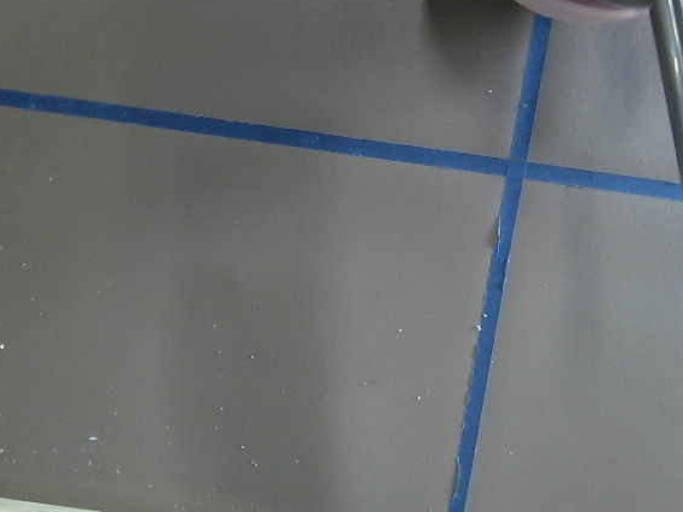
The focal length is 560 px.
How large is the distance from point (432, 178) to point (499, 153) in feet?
0.134

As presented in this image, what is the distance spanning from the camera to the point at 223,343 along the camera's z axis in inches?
13.39

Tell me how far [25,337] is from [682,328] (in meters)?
0.397

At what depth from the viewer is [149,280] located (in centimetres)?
34.0

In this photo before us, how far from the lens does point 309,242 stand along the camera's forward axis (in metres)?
0.331

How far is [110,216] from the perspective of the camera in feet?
1.109

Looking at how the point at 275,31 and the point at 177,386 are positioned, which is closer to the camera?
the point at 275,31

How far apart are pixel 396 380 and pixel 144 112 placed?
219mm

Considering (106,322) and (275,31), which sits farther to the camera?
(106,322)

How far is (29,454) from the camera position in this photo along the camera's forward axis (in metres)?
0.354

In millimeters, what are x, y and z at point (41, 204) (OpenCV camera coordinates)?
(-182, -31, 340)

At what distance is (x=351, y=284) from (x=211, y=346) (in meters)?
0.095

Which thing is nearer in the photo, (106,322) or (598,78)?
(598,78)

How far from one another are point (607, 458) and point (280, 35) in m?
0.317

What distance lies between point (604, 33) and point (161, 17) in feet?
0.831

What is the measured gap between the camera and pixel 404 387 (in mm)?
335

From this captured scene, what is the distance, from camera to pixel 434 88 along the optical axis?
319 mm

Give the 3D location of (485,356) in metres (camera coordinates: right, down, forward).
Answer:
(0.086, 0.060, 0.331)

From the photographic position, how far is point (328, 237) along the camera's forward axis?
33.0 centimetres

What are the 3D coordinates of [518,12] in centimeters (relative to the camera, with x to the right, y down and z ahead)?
(10.0, -13.7, 31.3)

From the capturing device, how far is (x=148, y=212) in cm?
33.6
